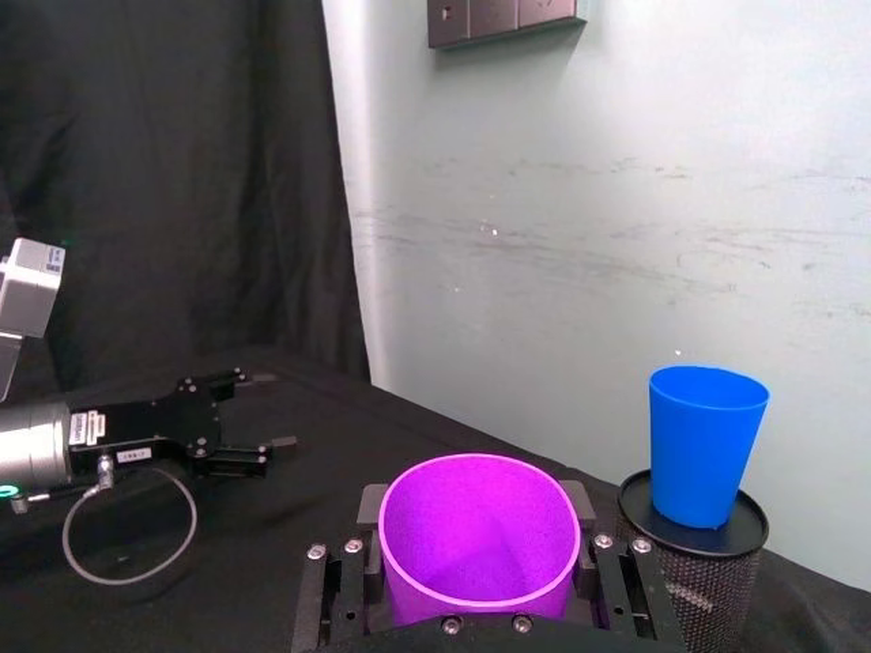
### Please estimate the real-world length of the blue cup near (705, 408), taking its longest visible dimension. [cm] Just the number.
9.5

